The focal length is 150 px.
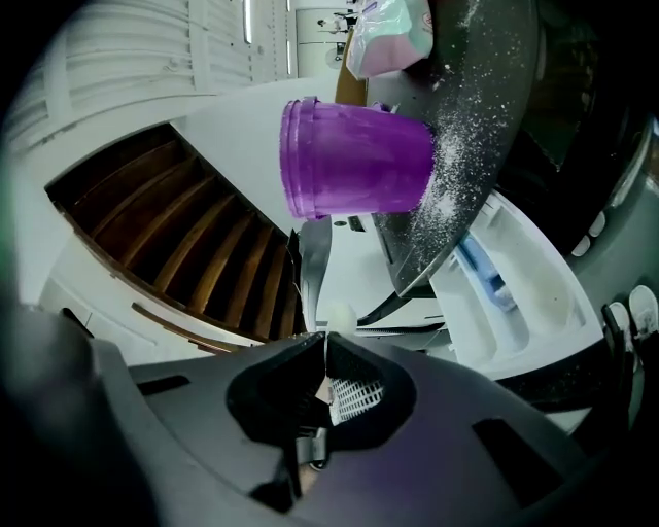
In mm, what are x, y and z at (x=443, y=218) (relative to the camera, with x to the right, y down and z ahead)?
(116, -41, 134)

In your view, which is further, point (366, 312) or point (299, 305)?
point (299, 305)

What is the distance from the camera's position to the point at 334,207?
187 mm

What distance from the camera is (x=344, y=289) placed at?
49.4 centimetres

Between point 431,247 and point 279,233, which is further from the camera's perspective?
point 279,233

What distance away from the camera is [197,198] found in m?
1.036

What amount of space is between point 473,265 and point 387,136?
0.179m

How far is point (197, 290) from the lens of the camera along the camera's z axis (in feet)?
2.927

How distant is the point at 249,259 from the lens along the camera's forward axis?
4.549 feet

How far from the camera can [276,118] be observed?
1032 millimetres

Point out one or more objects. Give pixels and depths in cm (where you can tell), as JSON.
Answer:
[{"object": "purple bucket", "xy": [355, 155], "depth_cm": 13.9}, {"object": "detergent drawer", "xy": [525, 310]}, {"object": "thin white scoop", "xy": [335, 314]}]

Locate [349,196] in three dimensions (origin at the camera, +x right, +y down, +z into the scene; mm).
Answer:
(24, -73, 173)

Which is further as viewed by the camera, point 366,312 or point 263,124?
point 263,124

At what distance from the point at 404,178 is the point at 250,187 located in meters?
1.663

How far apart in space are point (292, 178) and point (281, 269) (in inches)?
61.96

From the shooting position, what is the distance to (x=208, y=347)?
3.980ft

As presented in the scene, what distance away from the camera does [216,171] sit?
1.216 meters

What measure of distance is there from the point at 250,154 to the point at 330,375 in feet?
5.563
